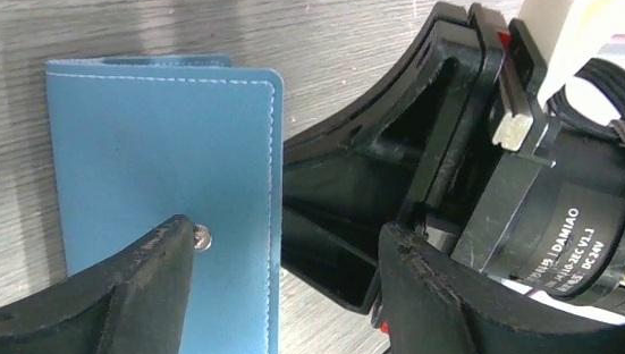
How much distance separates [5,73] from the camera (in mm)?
147

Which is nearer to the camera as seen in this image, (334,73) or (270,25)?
(270,25)

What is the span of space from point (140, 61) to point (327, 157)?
78mm

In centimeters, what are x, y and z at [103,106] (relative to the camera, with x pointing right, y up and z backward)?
(-6.3, 2.1, -14.4)

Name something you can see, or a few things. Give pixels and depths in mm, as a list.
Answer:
- small metal snap (202,235): 153 mm

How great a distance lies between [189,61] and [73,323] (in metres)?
0.145

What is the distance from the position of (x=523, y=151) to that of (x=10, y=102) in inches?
5.94

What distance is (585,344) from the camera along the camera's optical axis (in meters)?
0.046

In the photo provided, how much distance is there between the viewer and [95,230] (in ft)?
0.522

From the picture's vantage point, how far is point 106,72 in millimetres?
141

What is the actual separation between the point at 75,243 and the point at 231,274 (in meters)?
0.055

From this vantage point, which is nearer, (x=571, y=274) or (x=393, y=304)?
(x=393, y=304)

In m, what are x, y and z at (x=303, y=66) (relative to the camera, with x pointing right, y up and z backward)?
(-0.005, 0.057, -0.251)

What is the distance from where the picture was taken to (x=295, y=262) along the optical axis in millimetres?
186

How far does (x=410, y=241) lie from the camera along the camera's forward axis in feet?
0.390

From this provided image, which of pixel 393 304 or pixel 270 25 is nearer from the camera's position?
pixel 393 304

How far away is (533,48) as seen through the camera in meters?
0.136

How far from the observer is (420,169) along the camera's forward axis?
5.67 inches
